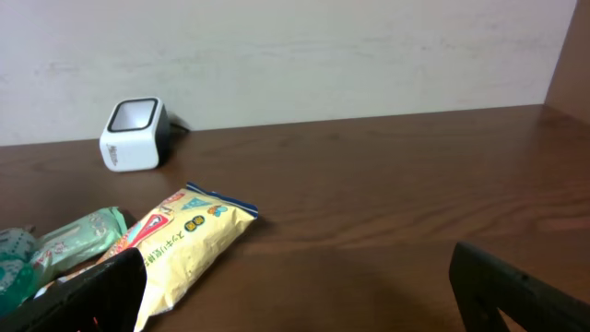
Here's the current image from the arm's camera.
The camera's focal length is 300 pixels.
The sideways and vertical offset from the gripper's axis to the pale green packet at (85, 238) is 217 millimeters to the left and 127 millimeters down.
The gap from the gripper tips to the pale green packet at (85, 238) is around 306 millimeters.
